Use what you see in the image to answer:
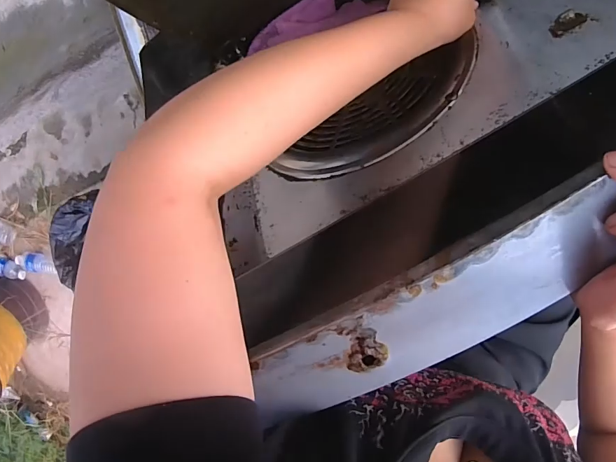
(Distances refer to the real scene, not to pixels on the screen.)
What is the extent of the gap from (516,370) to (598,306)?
0.375 metres

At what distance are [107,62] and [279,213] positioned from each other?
822 mm

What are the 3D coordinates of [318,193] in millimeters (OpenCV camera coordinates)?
(8, -29, 341)

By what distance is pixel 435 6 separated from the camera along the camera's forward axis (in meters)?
0.269

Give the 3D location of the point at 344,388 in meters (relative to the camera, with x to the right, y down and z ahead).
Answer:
(0.019, 0.085, 0.221)

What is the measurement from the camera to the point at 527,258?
0.176m

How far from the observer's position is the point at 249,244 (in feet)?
1.123

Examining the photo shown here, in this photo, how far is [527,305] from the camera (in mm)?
191

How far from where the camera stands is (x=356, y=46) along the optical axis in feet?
0.813

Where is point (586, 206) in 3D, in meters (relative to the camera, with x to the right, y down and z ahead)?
(0.122, -0.010, 0.161)

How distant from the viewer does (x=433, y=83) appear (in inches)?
12.91

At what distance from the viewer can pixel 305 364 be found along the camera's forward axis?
21.2 cm

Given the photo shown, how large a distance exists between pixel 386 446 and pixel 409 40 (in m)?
0.254

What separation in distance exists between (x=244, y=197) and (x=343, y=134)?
10.3 centimetres

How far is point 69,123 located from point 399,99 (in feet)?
3.211

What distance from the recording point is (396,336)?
0.659 ft

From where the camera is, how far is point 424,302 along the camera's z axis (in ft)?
0.621
